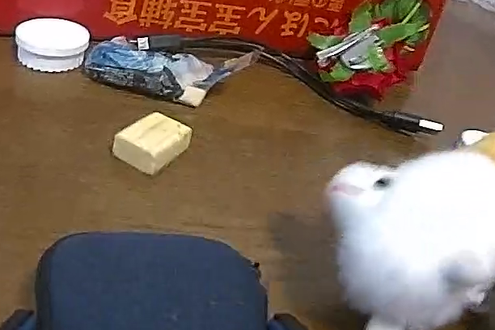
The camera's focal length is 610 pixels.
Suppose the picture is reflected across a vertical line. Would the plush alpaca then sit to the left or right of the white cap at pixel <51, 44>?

left

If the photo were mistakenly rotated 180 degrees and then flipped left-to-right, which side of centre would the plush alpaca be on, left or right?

right

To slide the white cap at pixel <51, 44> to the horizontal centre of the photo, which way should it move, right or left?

right

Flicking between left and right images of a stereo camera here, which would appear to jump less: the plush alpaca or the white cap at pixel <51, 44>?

the white cap

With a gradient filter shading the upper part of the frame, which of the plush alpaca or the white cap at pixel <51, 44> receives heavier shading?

the white cap

